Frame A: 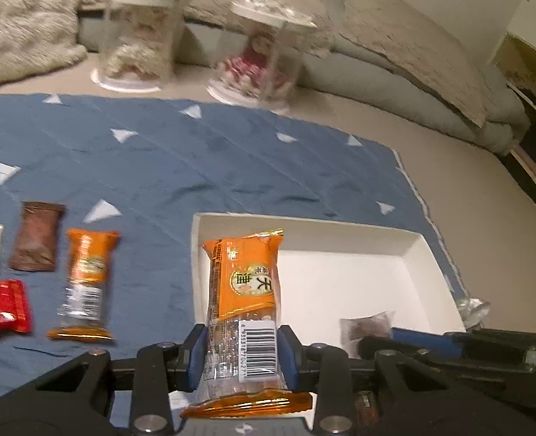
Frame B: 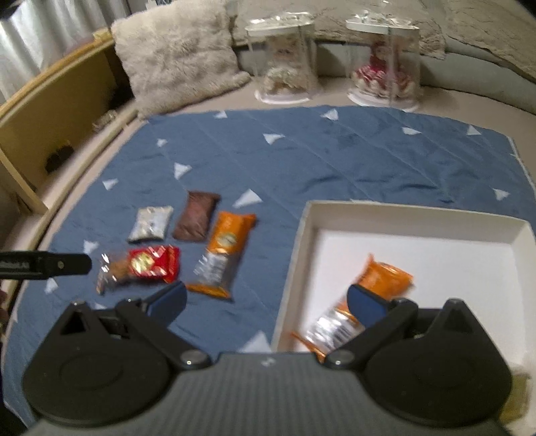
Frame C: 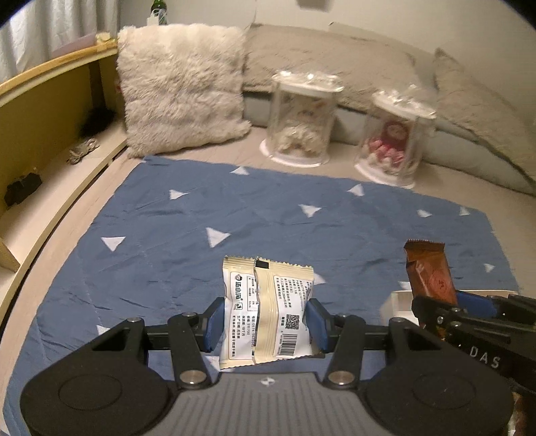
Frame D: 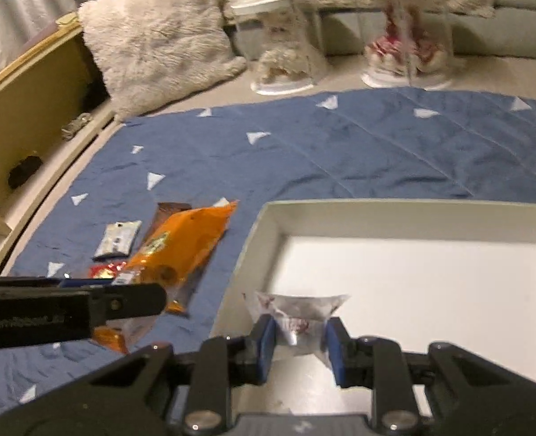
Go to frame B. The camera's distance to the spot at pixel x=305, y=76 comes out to twenty-two inches.
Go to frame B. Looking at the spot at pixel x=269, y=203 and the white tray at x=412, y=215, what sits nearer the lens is the white tray at x=412, y=215.
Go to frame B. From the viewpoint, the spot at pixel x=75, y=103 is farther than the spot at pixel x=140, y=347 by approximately twenty-two inches.
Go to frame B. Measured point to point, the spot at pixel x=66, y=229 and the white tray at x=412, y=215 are twenty-four inches apart.
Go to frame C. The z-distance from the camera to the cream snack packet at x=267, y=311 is six inches.
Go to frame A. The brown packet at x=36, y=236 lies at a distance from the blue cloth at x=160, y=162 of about eight inches.
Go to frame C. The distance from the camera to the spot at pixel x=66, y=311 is ten inches.
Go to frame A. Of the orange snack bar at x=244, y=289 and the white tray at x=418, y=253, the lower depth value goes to the orange snack bar.
